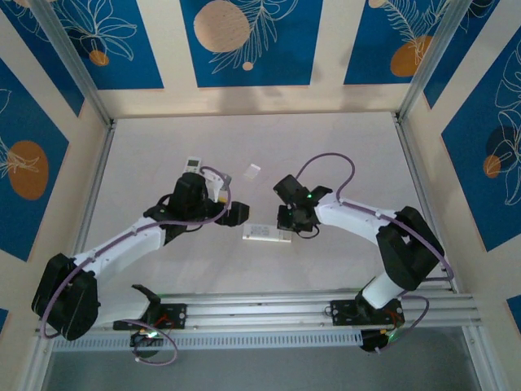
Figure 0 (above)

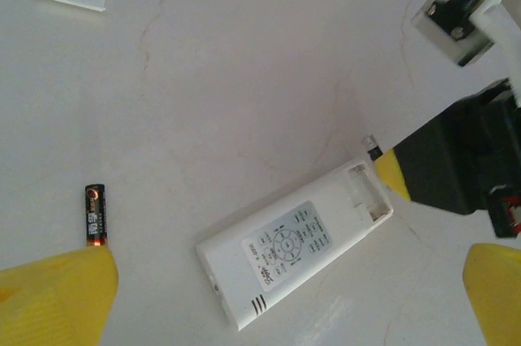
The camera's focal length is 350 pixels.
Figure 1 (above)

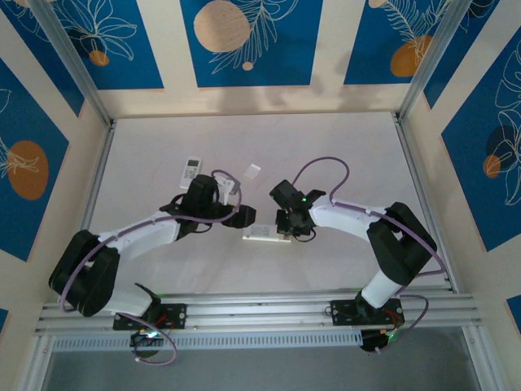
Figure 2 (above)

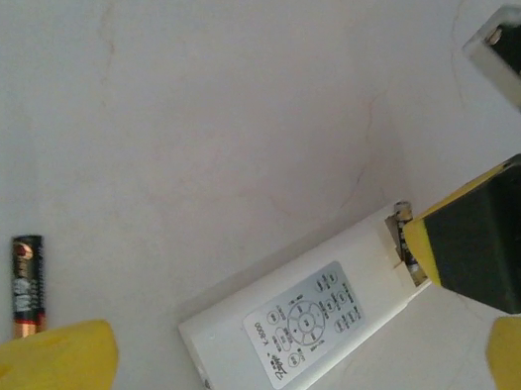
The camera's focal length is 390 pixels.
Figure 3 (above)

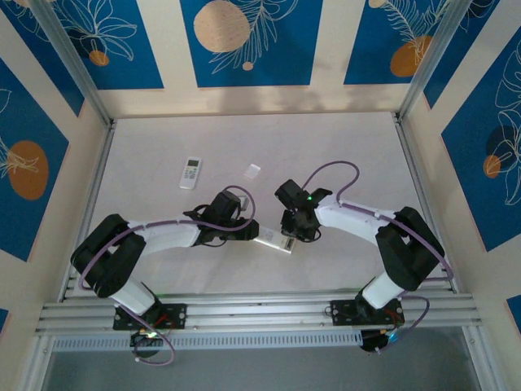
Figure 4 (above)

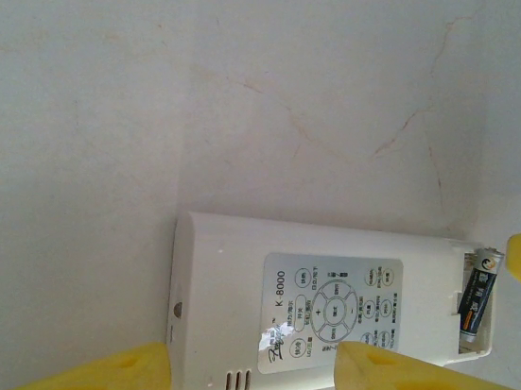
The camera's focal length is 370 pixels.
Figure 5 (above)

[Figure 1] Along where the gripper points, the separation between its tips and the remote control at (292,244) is 0.104 m.
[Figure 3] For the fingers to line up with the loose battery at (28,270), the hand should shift 0.101 m left.
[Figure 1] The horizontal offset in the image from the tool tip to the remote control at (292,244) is 0.003 m right.
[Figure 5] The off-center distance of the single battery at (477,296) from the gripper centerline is 0.099 m right.
